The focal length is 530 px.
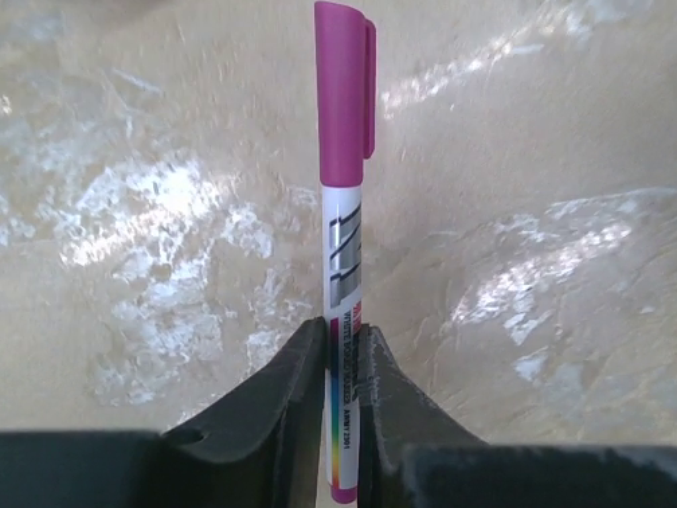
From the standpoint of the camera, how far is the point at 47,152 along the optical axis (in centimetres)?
19.6

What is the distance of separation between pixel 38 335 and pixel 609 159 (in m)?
0.220

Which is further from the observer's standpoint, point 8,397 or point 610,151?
point 8,397

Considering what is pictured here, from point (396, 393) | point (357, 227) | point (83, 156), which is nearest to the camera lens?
point (396, 393)

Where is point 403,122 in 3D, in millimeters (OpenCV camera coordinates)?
(23, -45, 181)

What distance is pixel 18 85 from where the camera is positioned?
194 mm

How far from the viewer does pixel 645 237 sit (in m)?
0.177

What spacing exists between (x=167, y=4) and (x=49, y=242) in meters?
0.097

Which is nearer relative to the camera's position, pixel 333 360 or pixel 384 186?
pixel 333 360

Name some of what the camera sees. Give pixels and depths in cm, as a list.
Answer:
- whiteboard marker (343,128): 12.3 cm

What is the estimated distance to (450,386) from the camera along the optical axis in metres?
0.191

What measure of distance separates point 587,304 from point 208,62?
0.159m

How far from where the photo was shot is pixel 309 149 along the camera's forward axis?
18.5 centimetres

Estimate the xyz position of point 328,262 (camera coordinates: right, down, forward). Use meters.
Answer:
(-0.002, 0.002, 0.136)

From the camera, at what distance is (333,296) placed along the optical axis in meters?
0.137

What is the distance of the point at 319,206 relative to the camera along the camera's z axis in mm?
187

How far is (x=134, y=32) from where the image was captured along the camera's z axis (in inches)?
7.35

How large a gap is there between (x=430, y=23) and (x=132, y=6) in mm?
104
